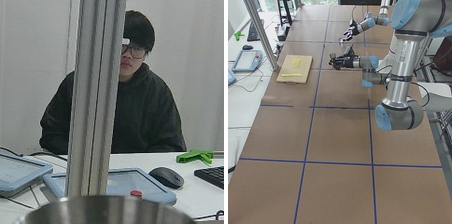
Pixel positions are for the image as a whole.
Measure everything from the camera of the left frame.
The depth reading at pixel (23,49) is 2.52 m.
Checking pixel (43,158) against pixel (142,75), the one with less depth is pixel (43,158).
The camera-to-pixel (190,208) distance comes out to 1.11 m.
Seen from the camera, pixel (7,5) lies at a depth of 2.42 m.
